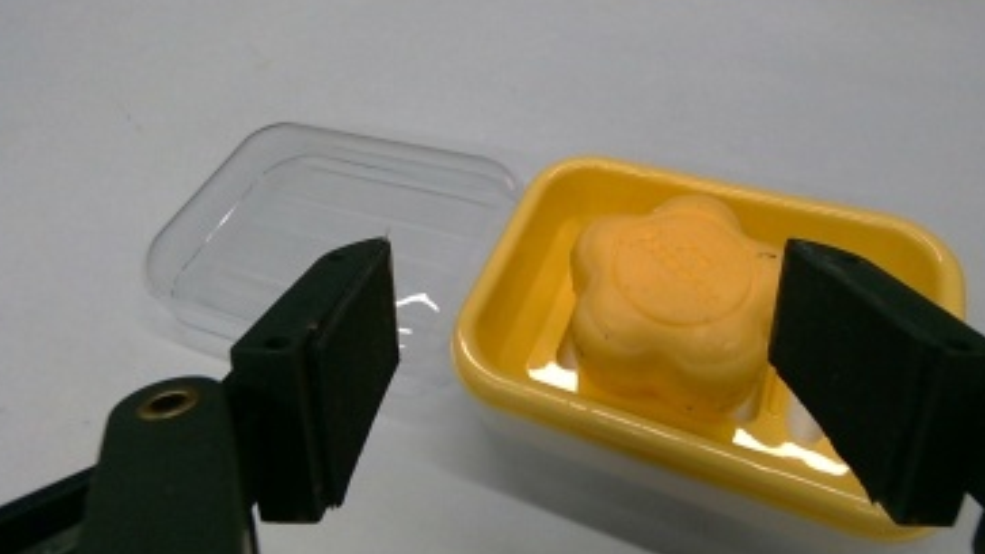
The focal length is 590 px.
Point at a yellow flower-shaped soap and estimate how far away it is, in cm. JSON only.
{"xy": [677, 278], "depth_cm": 15.6}
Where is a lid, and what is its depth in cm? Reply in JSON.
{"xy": [313, 191], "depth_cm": 25.9}
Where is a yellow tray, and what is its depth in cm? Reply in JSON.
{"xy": [747, 460], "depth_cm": 13.6}
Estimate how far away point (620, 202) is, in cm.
20.5
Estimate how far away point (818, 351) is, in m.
0.086
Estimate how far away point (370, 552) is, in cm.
16.7
